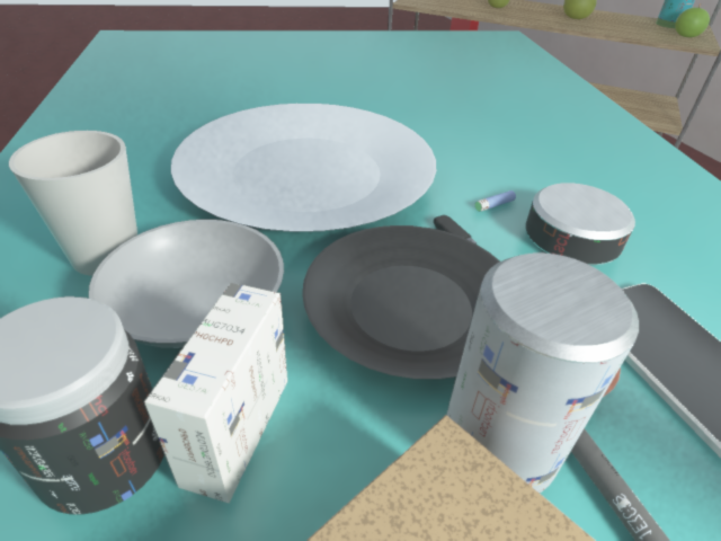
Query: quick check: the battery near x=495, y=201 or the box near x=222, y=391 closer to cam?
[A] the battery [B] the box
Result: B
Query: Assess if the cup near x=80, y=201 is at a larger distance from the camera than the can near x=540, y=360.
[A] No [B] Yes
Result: B
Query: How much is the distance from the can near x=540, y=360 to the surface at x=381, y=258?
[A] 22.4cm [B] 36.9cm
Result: A
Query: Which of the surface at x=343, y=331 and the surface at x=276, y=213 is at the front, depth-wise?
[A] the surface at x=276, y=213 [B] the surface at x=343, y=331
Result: B
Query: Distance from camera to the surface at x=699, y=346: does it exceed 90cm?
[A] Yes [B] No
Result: B
